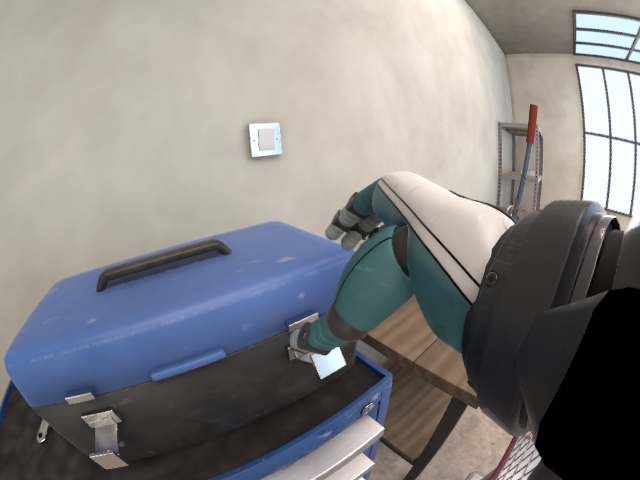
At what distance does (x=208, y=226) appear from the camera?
1.780ft

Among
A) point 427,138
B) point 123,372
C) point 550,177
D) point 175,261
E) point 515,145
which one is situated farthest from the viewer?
point 515,145

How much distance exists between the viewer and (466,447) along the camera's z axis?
0.74 metres

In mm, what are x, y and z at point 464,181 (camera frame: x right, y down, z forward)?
(918, -371, 1360)

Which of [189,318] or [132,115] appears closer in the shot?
[189,318]

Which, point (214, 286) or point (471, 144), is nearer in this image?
point (214, 286)

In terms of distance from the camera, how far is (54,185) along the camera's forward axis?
0.29m

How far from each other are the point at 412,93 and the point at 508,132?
86.20 inches

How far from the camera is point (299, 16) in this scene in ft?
1.71

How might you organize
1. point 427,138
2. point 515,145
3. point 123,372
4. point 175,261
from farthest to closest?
point 515,145 → point 427,138 → point 175,261 → point 123,372

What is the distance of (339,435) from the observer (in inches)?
9.38

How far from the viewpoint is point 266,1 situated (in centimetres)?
45.0

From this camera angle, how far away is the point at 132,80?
1.131 ft

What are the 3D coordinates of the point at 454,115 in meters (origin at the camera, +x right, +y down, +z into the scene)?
(0.769, -0.712, 1.148)

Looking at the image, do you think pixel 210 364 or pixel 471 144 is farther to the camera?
pixel 471 144

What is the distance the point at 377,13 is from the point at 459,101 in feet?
2.60

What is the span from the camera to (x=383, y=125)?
0.81 metres

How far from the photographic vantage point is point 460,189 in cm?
133.7

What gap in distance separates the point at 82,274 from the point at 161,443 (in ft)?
0.79

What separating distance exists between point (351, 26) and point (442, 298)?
3.110ft

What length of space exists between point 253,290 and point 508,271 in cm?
18.6

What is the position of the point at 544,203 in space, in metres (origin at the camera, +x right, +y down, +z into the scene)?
(2.823, -0.459, 2.188)

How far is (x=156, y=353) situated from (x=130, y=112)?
19.67 inches
